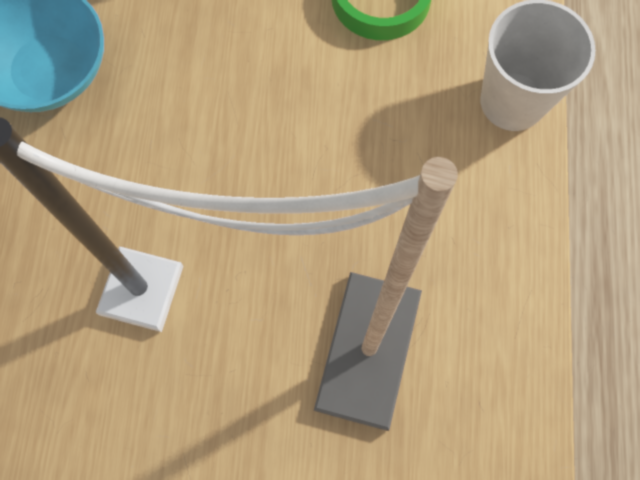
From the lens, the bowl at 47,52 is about 0.695 m away.
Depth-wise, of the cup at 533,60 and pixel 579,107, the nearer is the cup at 533,60.
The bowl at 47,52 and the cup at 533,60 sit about 0.432 m from each other.
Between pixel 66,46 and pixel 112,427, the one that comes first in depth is pixel 112,427.
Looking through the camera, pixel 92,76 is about 0.650 m away.
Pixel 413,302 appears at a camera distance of 0.617 m.
